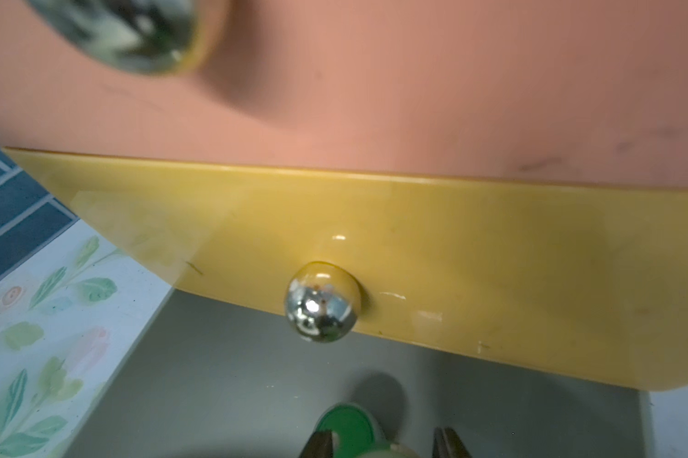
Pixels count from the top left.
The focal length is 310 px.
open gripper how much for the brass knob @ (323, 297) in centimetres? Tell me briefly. The brass knob @ (323, 297): about 2.2 centimetres.
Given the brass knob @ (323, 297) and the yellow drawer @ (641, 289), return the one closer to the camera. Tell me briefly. Looks like the yellow drawer.
